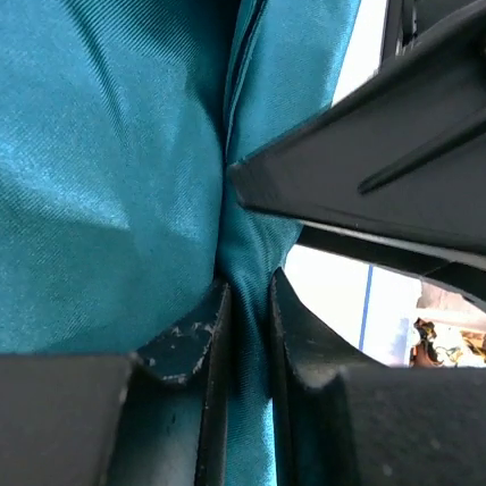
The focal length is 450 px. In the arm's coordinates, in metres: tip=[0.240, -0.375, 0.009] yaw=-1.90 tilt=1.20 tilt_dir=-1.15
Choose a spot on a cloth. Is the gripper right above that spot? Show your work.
Cloth: at (75, 93)
Where the gripper would land: (246, 276)
Gap right in the image ≈ -0.058 m
Gap up in the image ≈ 0.055 m
Image right, in the arm's axes = (cos(yaw), sin(yaw)) = (cos(-1.90), sin(-1.90)) = (-0.323, -0.946)
Image up, in the arm's axes = (-sin(yaw), cos(yaw)) = (0.946, -0.323)
Move = gap right * image right + gap up * image up = -0.058 * (-0.323, -0.946) + 0.055 * (0.946, -0.323) = (0.071, 0.037) m
New position = tip + move = (0.240, -0.375) + (0.071, 0.037) = (0.311, -0.338) m
Distance to move = sqrt(0.071^2 + 0.037^2) = 0.080 m
Lined up (within 0.02 m)? 0.080 >= 0.02, so no
